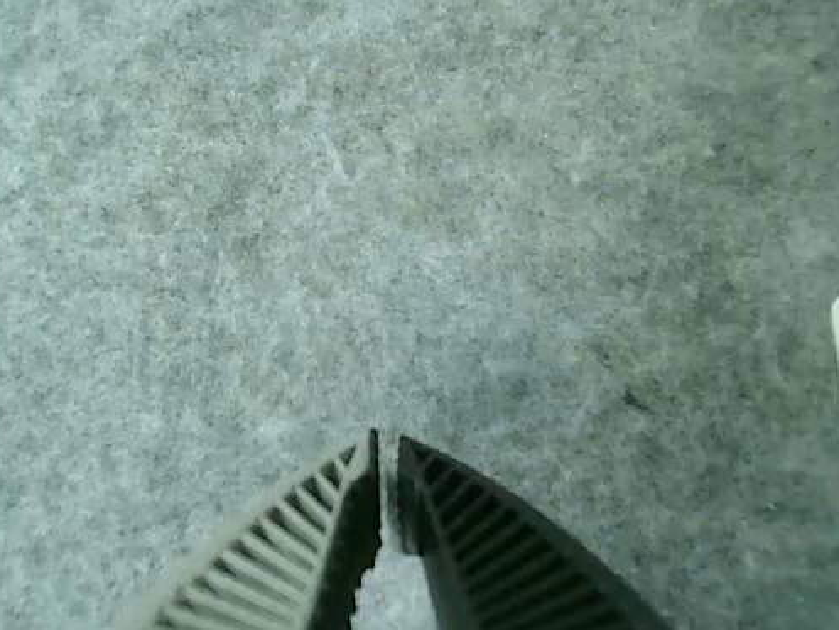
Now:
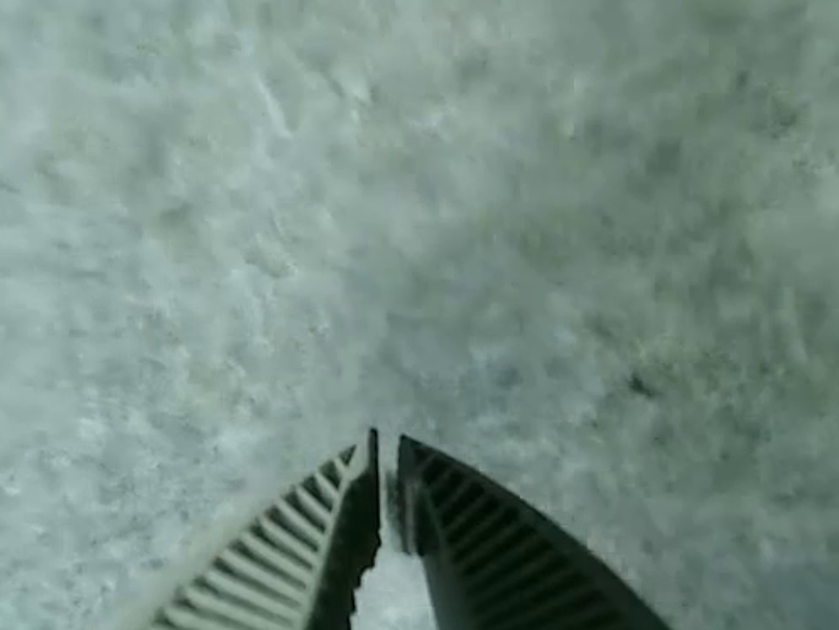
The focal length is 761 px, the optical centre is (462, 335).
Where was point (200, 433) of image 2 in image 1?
[243, 429]
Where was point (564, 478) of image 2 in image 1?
[563, 487]
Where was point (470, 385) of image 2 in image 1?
[482, 397]
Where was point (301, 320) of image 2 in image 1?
[340, 334]
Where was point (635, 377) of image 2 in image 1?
[629, 394]
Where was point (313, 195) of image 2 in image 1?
[360, 231]
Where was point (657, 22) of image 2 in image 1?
[652, 102]
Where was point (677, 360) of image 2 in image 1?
[667, 381]
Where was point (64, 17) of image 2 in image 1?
[177, 90]
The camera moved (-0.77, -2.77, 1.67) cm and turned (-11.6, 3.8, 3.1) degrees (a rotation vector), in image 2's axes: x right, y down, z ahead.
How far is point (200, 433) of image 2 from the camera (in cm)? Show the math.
Same point in image 1: (243, 429)
Lens distortion: small
With the camera's turn undone = (243, 429) rotated by (11.6, -3.8, -3.1) degrees = (190, 288)
Parallax in y = 288 - 433 = -145 px
Pixels from centre = 288 - 335 = -47 px
Depth = (focal length * move down - pixels from centre * move ahead) / parallax = (761 * (-2.77) - (-47) * 1.67) / (-145) = (-2107.97 - (-78.49)) / (-145) = -2029.48 / (-145) = 14.0 cm
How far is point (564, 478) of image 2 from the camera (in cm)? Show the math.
Same point in image 1: (563, 487)
Lens distortion: small
With the camera's turn undone = (563, 487) rotated by (11.6, -3.8, -3.1) degrees = (514, 326)
Parallax in y = 326 - 478 = -152 px
Pixels from centre = 326 - 335 = -9 px
Depth = (focal length * move down - pixels from centre * move ahead) / parallax = (761 * (-2.77) - (-9) * 1.67) / (-152) = (-2107.97 - (-15.03)) / (-152) = -2092.94 / (-152) = 13.8 cm
